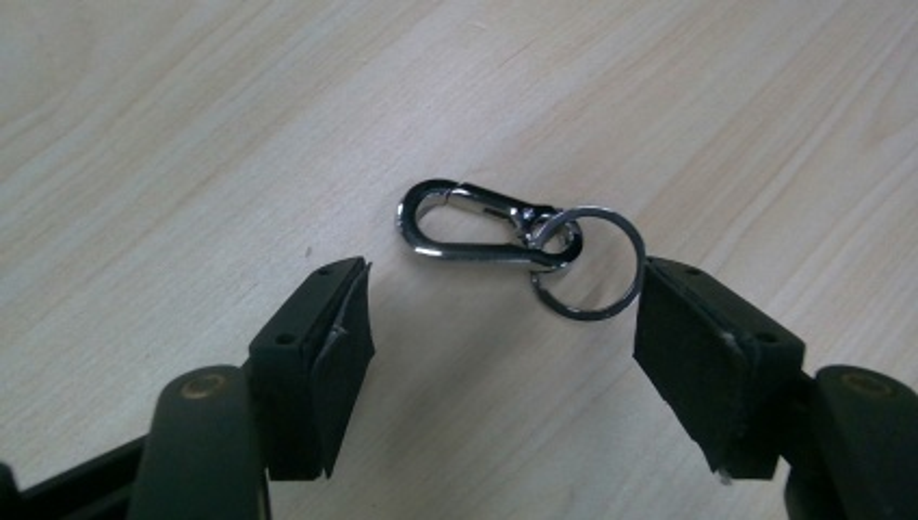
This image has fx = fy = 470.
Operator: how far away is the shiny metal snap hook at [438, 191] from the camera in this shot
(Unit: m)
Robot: 0.122 m
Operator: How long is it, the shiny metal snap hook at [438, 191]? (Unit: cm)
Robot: 4.8 cm
